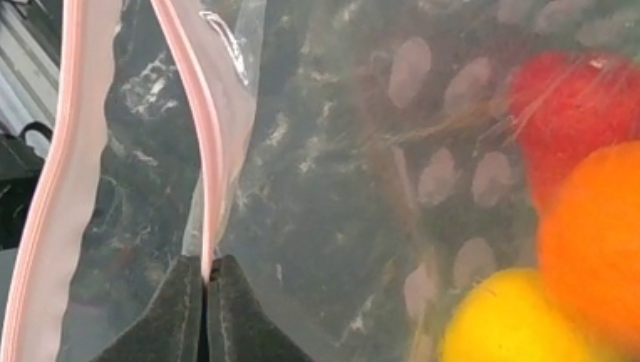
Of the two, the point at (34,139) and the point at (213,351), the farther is the point at (34,139).
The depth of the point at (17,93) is 0.732 metres.
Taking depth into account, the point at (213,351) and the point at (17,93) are 0.717 metres apart.
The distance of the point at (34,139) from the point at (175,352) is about 0.657 metres.
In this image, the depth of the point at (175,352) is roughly 0.090 metres.
